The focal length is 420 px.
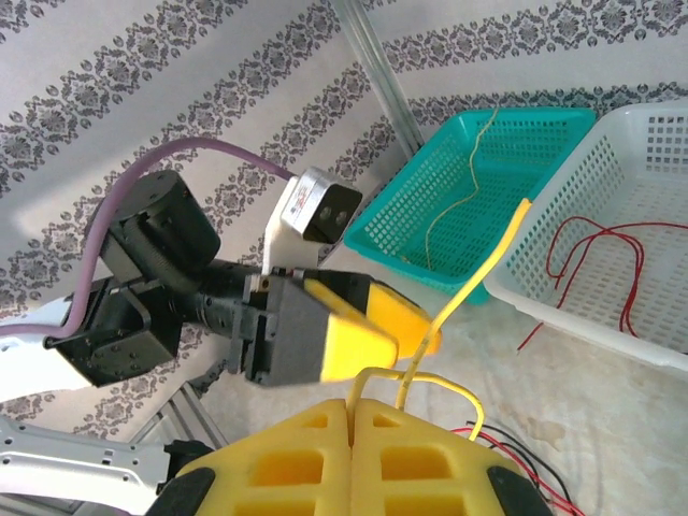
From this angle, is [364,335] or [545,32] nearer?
[364,335]

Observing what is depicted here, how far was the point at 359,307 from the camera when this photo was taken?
29.4 centimetres

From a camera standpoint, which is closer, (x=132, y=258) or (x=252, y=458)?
(x=252, y=458)

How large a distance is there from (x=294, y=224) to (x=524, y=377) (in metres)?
0.383

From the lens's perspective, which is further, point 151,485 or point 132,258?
point 151,485

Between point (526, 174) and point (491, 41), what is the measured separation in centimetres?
22.8

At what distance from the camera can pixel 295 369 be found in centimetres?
21.5

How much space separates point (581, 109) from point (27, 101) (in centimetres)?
78.3

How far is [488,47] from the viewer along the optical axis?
0.704 m

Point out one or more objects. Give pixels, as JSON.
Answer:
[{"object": "yellow cable", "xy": [472, 282]}]

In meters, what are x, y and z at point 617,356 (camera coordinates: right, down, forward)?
(0.305, 0.105, 0.467)

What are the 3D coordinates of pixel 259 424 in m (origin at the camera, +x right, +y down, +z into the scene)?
(-0.134, 0.255, 0.666)

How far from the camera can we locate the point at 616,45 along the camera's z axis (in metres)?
0.572

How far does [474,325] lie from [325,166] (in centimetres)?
48.1

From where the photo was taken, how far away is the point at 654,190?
57.4cm

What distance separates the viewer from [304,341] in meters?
0.212

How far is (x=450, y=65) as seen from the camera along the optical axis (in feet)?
2.570

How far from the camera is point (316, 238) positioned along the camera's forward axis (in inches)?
10.62
